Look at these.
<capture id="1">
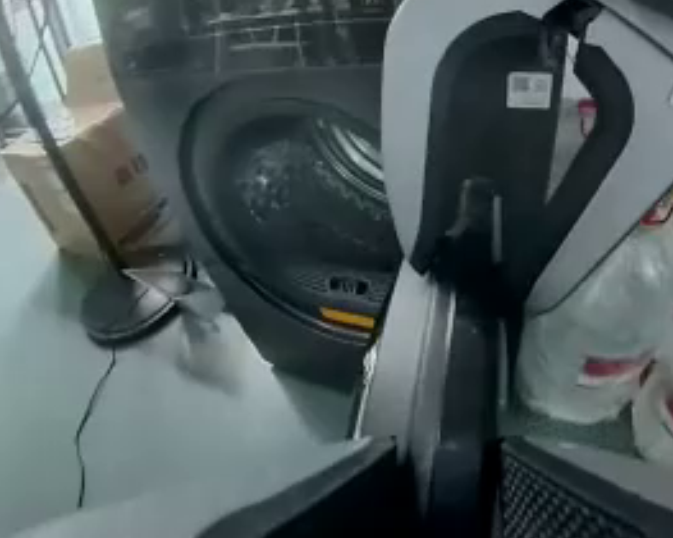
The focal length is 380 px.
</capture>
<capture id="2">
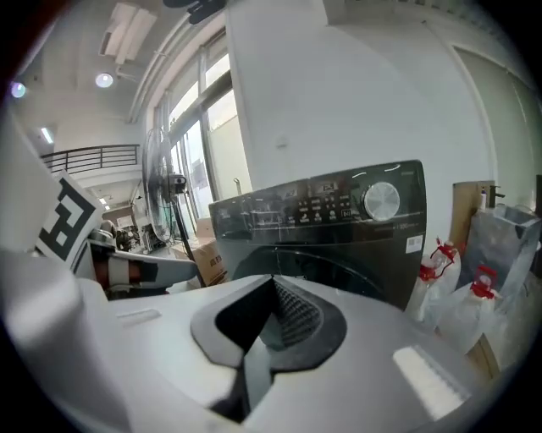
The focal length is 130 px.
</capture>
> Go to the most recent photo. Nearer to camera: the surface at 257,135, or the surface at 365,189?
surface at 365,189
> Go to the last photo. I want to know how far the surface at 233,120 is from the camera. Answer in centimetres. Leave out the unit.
138.7
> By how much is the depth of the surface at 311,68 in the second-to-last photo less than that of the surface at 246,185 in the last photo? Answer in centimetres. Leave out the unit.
116.9
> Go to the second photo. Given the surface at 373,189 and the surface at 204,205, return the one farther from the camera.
surface at 204,205
